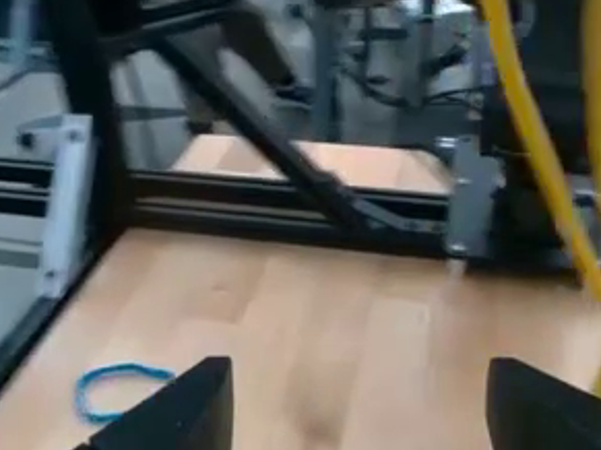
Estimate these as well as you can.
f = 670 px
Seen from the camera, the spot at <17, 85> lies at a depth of 317 centimetres.
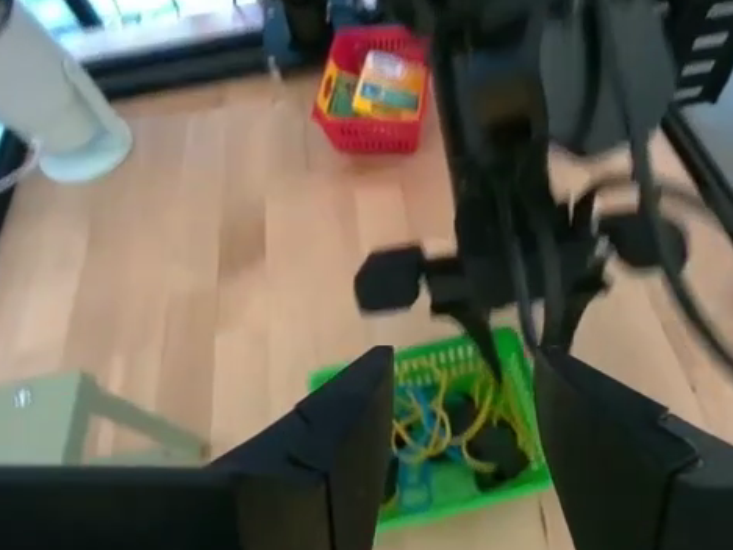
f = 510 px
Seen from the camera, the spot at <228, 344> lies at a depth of 46 centimetres.
